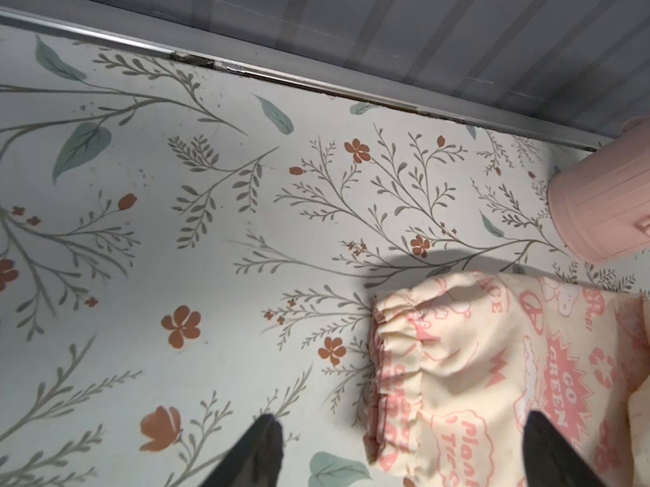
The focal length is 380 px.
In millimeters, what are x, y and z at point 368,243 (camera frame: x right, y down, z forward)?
(29, 0, 240)

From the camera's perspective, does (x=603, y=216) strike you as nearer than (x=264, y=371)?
No

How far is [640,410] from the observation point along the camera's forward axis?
24.2cm

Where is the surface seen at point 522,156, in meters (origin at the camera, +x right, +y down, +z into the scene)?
(0.186, -0.076, 0.323)

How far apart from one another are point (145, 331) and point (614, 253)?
339mm

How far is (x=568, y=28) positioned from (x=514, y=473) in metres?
0.313

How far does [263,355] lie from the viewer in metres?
0.200

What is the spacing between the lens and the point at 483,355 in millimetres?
209

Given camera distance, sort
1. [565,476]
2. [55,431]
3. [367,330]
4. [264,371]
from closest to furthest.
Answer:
1. [565,476]
2. [55,431]
3. [264,371]
4. [367,330]

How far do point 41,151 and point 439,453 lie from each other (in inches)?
9.04

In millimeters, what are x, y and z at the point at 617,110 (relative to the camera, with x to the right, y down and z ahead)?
(350, -148, 386)

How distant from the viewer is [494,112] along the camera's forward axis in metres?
0.353

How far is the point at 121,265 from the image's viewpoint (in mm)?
194

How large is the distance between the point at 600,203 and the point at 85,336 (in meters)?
0.337

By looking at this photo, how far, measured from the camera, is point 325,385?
0.205 meters

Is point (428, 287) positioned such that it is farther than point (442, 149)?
No

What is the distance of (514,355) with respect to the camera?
207 millimetres

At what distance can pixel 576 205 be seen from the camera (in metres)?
0.288

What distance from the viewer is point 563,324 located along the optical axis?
269 millimetres

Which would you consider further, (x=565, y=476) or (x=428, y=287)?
(x=428, y=287)

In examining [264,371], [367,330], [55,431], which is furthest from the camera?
[367,330]

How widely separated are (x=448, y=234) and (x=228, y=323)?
0.156m

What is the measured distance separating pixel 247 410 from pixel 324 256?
8.2 centimetres
